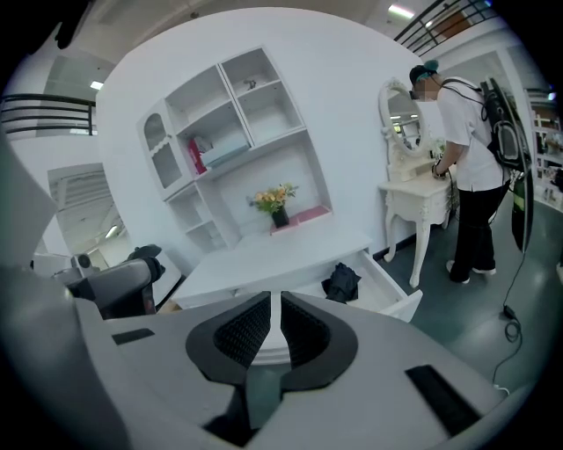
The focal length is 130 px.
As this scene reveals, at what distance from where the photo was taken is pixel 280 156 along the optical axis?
2.899 ft

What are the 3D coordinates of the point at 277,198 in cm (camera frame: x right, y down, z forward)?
(-1.7, -14.6, 69.6)

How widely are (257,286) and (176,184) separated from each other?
0.777 m

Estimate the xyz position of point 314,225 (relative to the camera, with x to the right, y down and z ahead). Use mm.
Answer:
(195, -1, 759)

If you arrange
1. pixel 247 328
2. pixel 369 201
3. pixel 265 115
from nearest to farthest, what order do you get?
pixel 247 328
pixel 265 115
pixel 369 201

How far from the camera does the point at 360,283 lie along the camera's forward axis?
0.438 m

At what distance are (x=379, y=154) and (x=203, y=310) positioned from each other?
1.355 metres

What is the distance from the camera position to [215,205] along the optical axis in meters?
0.855

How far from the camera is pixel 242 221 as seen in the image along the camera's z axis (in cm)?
104.2

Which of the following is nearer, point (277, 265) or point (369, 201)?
point (277, 265)

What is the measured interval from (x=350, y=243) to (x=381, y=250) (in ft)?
3.518

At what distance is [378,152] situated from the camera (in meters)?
0.876

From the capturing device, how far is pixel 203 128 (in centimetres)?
69.3

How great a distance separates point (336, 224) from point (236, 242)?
0.696 meters

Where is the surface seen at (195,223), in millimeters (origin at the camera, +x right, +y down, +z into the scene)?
(-685, -16, 968)

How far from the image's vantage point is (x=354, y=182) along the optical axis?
96.6 centimetres

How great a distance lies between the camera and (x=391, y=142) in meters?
0.811

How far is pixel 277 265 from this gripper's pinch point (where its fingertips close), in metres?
0.457

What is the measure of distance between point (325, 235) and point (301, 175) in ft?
1.728

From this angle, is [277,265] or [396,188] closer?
[277,265]

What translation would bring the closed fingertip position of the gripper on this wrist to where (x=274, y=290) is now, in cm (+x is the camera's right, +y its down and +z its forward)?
(-1.9, 23.7, 45.3)

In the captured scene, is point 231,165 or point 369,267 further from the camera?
point 231,165

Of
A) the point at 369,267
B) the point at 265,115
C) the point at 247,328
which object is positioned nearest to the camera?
the point at 247,328

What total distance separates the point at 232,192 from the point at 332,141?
841 millimetres

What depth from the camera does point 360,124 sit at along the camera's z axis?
0.802 meters

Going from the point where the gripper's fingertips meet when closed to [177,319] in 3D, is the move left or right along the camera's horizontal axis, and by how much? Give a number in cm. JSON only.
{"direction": "left", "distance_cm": 5.0}

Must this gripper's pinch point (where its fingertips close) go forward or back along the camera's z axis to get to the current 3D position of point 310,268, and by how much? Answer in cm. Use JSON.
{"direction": "forward", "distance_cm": 40.7}
